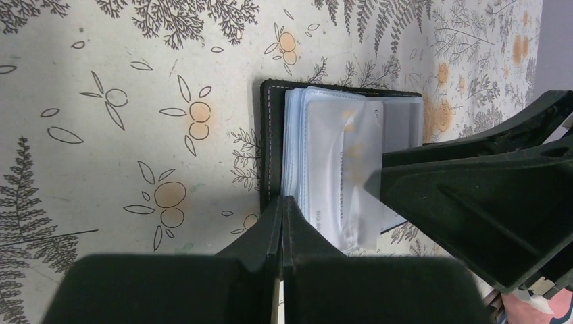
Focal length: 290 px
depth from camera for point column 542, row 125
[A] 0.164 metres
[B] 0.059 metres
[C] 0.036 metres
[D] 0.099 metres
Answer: [A]
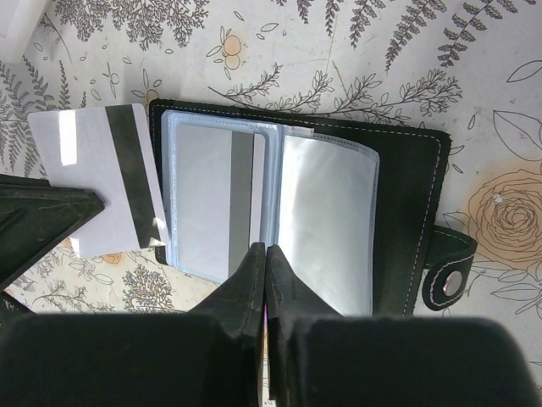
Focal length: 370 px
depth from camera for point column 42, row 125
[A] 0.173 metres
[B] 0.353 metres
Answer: [A]
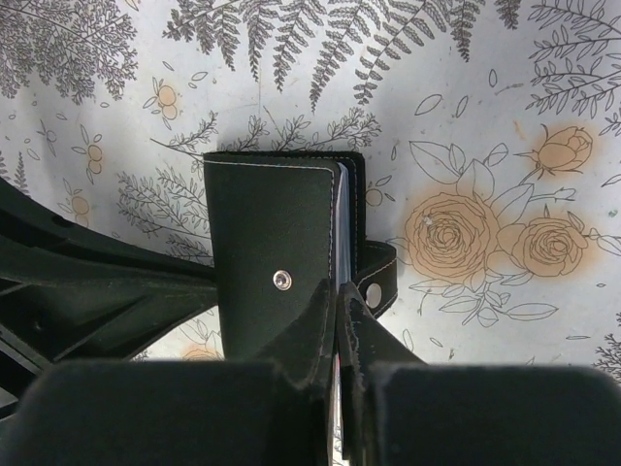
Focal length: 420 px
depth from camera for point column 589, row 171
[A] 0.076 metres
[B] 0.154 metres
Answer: [B]
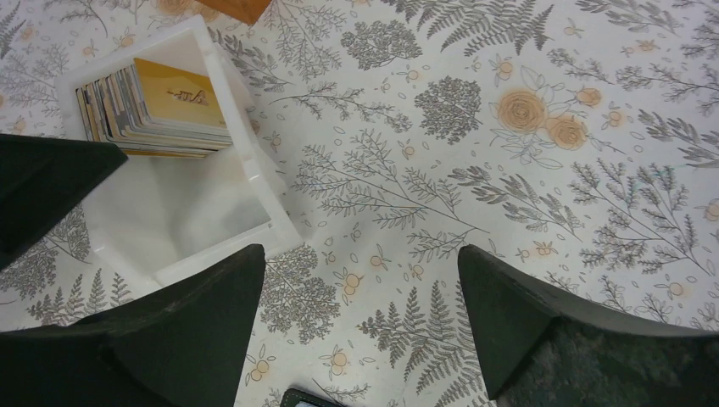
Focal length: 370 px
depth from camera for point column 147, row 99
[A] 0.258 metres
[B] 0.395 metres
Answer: [A]
